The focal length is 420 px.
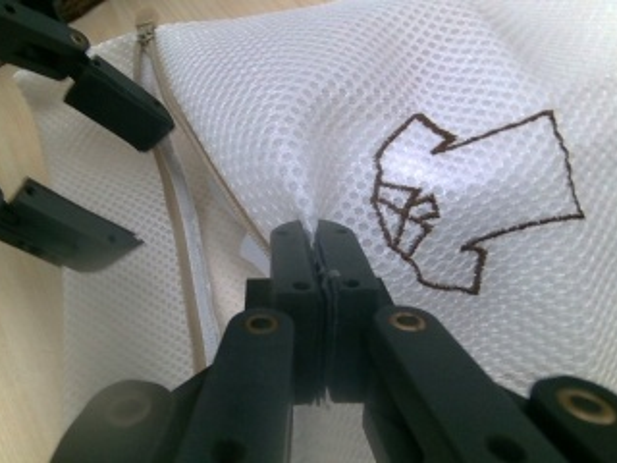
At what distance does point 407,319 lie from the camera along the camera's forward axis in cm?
7.6

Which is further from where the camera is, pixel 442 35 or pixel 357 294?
pixel 442 35

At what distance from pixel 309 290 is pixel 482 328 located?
0.101 metres

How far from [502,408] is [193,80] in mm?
146

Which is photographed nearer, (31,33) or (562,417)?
(562,417)

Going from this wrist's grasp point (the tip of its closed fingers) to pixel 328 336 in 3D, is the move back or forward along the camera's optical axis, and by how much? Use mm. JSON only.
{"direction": "back", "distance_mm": 29}

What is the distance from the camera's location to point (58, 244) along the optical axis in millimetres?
129

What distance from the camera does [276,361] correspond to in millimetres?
63

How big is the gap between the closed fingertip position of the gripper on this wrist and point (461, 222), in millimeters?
72

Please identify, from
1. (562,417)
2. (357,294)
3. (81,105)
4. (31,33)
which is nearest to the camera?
(562,417)

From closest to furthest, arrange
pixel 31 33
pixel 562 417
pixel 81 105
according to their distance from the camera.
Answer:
pixel 562 417, pixel 31 33, pixel 81 105

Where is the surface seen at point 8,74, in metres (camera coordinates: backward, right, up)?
(-0.275, -0.211, 0.111)

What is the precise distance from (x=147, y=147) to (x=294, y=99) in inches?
2.70

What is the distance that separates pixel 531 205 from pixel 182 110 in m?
0.132

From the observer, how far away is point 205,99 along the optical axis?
0.493 feet

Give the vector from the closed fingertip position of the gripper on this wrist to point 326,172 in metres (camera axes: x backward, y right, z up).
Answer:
(-0.036, 0.008, 0.029)

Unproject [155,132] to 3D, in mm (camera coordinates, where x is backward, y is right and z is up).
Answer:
(-169, -64, 41)

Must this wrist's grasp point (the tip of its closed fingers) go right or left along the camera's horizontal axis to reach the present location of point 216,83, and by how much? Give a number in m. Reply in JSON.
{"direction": "left", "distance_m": 0.033}

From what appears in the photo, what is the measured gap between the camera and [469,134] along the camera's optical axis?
6.33 inches

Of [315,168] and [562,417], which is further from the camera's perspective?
[315,168]

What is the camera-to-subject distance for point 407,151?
161 millimetres

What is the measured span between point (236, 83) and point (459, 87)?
0.086 m

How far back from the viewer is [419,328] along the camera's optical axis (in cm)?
7.2

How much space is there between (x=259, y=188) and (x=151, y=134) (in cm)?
6.4

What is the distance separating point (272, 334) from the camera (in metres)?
0.070

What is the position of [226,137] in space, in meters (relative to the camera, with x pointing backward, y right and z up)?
(-0.143, -0.029, 0.032)

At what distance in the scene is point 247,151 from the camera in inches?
5.56
